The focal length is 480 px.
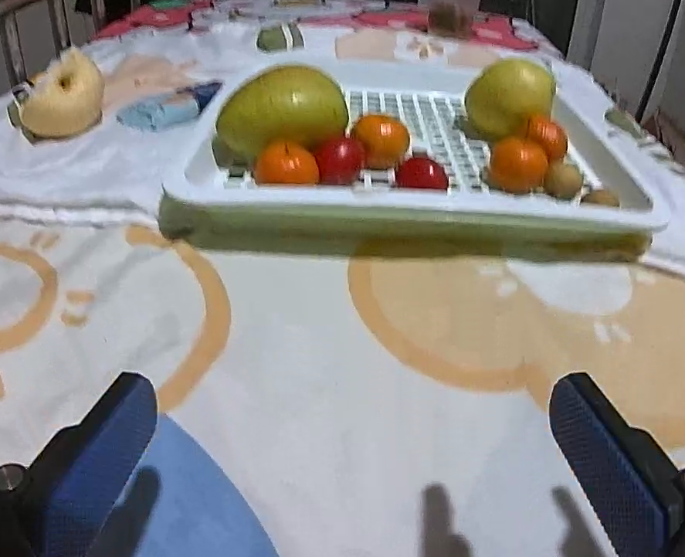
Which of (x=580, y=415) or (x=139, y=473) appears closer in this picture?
(x=580, y=415)

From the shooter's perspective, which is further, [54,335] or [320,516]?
[54,335]

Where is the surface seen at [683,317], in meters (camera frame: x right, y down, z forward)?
(0.205, 0.028, 0.233)

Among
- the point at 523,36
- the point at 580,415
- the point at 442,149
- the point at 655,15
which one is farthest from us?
the point at 655,15

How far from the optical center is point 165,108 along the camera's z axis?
1.192 feet

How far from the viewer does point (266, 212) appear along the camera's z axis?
0.240 meters

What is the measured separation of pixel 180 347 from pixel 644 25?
232.0 centimetres

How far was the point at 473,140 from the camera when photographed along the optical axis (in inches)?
14.04

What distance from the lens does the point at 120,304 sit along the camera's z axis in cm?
22.6

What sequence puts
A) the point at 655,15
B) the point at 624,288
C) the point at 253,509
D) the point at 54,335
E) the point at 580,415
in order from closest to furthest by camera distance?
the point at 580,415 < the point at 253,509 < the point at 54,335 < the point at 624,288 < the point at 655,15

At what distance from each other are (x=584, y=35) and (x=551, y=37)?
0.165 meters

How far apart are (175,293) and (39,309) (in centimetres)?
7.7

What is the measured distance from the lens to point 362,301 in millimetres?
241

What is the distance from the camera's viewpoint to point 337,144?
278 millimetres

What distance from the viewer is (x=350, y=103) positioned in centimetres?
40.1

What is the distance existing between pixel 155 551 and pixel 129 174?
23.6 centimetres

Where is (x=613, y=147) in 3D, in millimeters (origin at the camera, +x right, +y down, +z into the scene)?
(210, -97, 315)

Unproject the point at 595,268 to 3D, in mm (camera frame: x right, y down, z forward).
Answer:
(155, -4, 263)

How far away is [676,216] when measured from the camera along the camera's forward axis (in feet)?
1.006

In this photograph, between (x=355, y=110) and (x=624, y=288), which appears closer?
(x=624, y=288)

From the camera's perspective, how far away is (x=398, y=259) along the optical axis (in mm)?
263

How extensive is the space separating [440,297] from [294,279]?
7.7cm

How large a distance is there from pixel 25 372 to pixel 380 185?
0.231m
